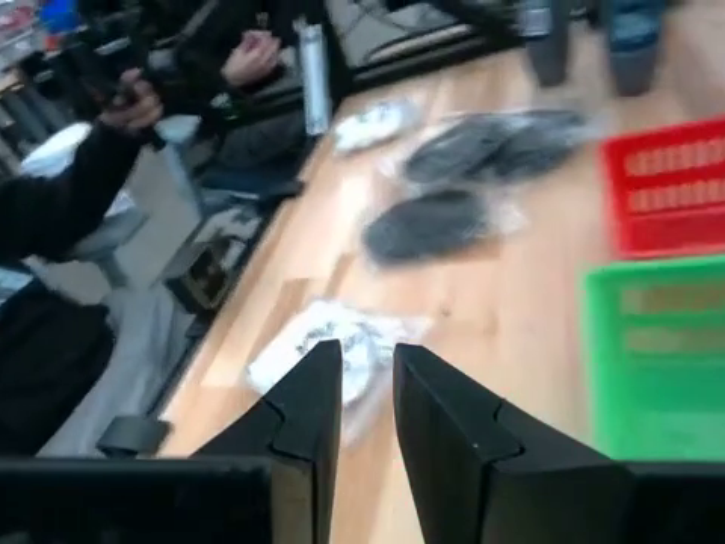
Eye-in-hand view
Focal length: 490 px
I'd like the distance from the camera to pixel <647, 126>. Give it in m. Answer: Pixel <647, 126> appears at a camera distance of 0.411 m.
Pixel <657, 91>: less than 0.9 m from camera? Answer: Yes.
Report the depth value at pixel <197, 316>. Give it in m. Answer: Relative to the camera, pixel <197, 316> sits at a depth of 0.412 m.
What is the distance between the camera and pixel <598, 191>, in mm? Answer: Pixel <598, 191> is at a depth of 370 mm.
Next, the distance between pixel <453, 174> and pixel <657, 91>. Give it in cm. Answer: Measured point to point, pixel <453, 174> and pixel <657, 91> are 20.0 cm apart.
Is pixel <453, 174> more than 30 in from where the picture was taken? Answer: No.
